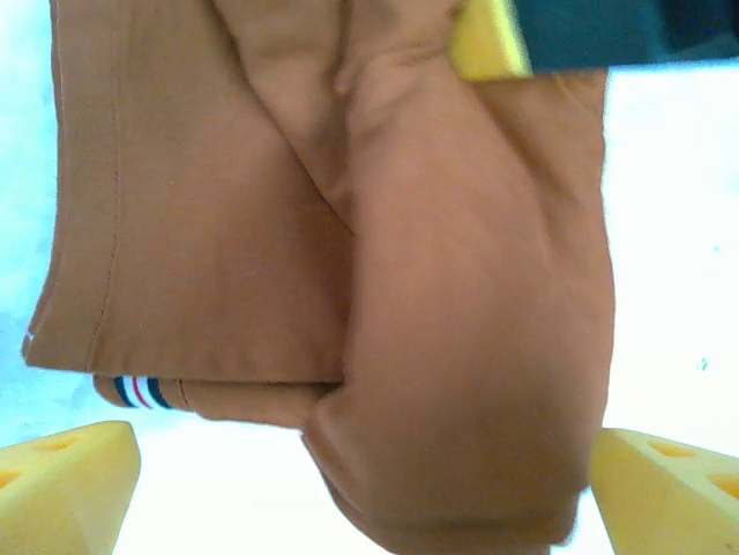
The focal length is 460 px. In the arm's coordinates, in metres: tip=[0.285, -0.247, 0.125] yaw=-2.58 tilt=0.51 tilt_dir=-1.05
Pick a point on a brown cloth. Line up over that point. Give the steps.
Brown cloth: at (304, 214)
Where the gripper would land: (362, 407)
Error right in the picture ≈ -0.024 m
Error up in the picture ≈ 0.067 m
Picture right, in the arm's axes = (cos(yaw), sin(yaw)) = (cos(-2.58), sin(-2.58)) = (-0.846, -0.533)
Picture up, in the arm's axes = (-sin(yaw), cos(yaw)) = (0.533, -0.846)
Move = error right · picture right + error up · picture up = -0.024 · (-0.846, -0.533) + 0.067 · (0.533, -0.846) = (0.056, -0.044) m
Goal = tip + move = (0.285, -0.247) + (0.056, -0.044) = (0.341, -0.291) m
Distance to move = √(0.056² + (-0.044)²) = 0.071 m
Lined up before moving (within 0.02 m)? 0.071 ≥ 0.02, so no
